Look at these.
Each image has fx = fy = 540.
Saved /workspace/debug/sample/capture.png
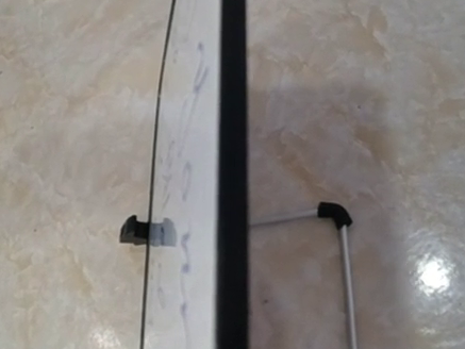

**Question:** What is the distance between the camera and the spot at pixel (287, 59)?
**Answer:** 43.3 cm

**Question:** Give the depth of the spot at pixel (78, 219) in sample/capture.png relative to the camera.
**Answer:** 45.7 cm

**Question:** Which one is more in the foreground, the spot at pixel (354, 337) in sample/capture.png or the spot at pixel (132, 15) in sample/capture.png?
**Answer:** the spot at pixel (354, 337) in sample/capture.png

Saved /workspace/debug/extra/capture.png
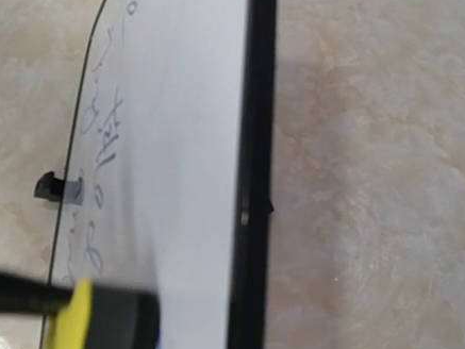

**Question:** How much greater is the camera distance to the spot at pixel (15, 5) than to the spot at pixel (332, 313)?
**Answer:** 14.6 cm

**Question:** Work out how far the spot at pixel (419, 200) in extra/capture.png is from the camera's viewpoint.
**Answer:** 35.1 cm

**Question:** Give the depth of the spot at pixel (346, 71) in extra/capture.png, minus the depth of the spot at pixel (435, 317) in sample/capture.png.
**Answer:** 7.5 cm

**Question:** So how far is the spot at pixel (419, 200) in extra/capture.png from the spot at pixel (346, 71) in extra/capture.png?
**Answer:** 11.0 cm

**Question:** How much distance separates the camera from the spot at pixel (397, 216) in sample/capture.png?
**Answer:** 35.1 cm

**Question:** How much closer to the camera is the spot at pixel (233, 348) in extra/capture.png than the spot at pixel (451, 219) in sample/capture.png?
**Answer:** 24.5 cm

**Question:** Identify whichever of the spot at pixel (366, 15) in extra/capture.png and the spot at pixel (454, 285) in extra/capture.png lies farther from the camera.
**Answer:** the spot at pixel (366, 15) in extra/capture.png

